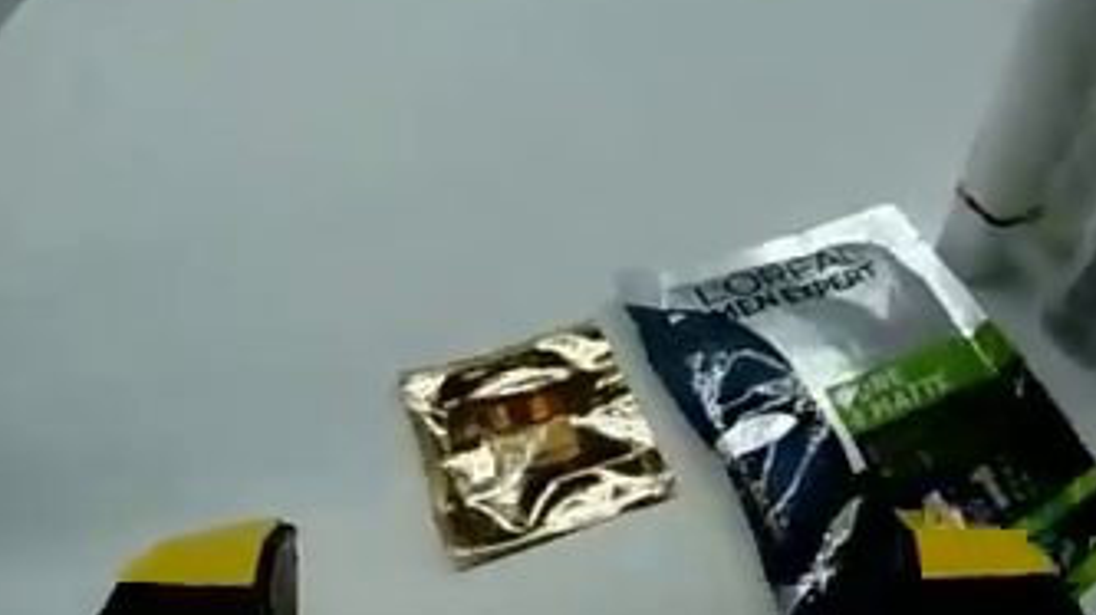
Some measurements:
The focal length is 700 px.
Can you confirm whether the gold foil sachet is narrower than 100 millimetres? Return a boolean.
True
Direction check: does moving the tall white tube to the gold foil sachet mean going left or right in the image?
left
Picture-wise, is the gold foil sachet up or down from the tall white tube?
down
